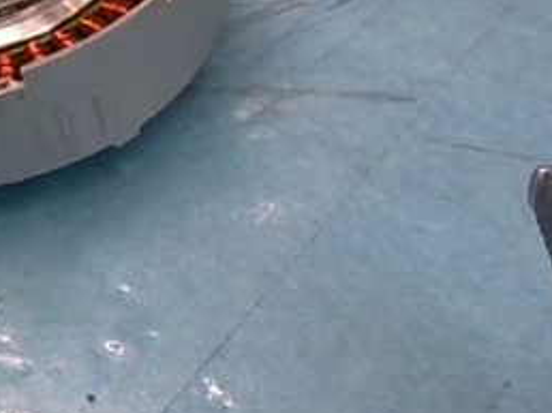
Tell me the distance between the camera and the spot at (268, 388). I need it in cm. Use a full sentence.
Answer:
From the lens, the spot at (268, 388) is about 13.7 centimeters away.
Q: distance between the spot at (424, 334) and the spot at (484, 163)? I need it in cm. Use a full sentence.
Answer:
The distance from the spot at (424, 334) to the spot at (484, 163) is 3.8 centimeters.
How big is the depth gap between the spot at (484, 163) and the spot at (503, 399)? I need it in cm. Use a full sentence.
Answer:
The distance from the camera to the spot at (484, 163) exceeds that to the spot at (503, 399) by 2.6 centimeters.
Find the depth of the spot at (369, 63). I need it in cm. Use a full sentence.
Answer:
Seen from the camera, the spot at (369, 63) lies at a depth of 17.8 centimeters.
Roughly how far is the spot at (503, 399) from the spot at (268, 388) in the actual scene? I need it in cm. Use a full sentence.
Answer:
The Euclidean distance from the spot at (503, 399) to the spot at (268, 388) measures 3.5 centimeters.
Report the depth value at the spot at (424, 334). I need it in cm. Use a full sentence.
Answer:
The depth at the spot at (424, 334) is 14.2 centimeters.
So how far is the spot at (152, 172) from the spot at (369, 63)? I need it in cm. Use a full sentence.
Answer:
The actual distance between the spot at (152, 172) and the spot at (369, 63) is close to 5.2 centimeters.
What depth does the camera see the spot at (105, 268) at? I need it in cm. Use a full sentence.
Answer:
The z-distance from the camera to the spot at (105, 268) is 15.0 centimeters.
